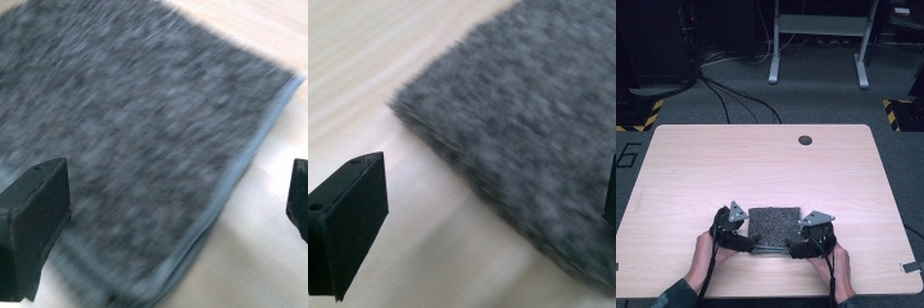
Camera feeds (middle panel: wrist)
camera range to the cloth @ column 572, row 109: 5.0 inches
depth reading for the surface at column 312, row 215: 2.5 inches
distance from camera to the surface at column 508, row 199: 4.6 inches
